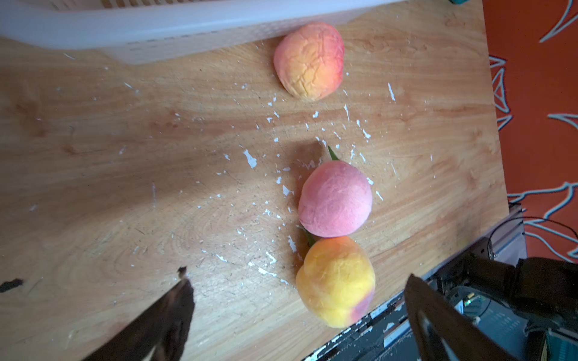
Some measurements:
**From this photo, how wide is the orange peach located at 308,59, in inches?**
roughly 2.7 in

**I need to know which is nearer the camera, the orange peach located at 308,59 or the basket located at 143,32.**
The basket, by the look of it.

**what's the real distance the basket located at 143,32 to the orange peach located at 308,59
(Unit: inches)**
5.2 in

